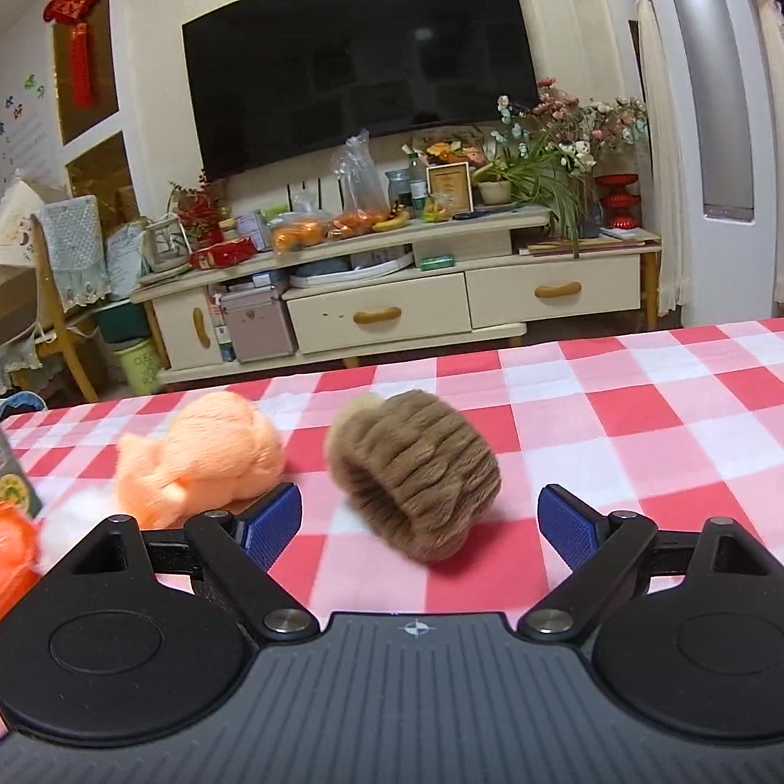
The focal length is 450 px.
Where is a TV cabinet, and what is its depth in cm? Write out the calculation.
Pixel: (398, 301)
Edges: (390, 232), (405, 350)
Size in pixels = sqrt((405 - 390)^2 + (350 - 232)^2) = 119 px
Real size ≈ 34.6 cm
Depth = focal length * real size / size in pixels = 450 * 34.6 / 119 = 130.8 cm
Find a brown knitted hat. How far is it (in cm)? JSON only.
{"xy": [416, 469], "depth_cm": 17.8}
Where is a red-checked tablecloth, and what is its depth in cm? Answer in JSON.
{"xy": [658, 416], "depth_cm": 26.1}
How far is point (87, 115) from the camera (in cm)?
124.8
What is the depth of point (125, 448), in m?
0.218
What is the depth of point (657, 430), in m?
0.248
